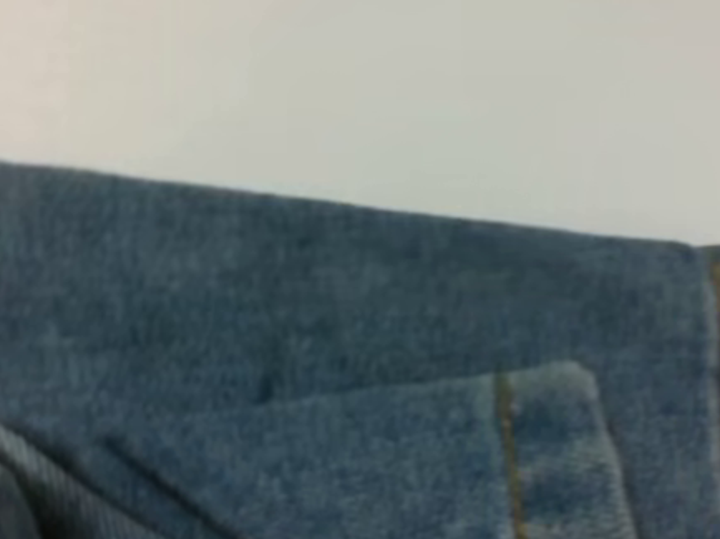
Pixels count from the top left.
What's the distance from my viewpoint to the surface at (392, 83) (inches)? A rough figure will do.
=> Around 7in.
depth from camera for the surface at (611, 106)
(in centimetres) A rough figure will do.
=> Its depth is about 18cm.
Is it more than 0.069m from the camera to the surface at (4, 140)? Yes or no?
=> yes
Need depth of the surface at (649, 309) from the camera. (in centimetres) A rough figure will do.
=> The surface at (649, 309) sits about 16cm away.
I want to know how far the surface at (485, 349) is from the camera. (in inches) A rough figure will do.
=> 6in or so.
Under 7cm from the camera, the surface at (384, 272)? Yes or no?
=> no
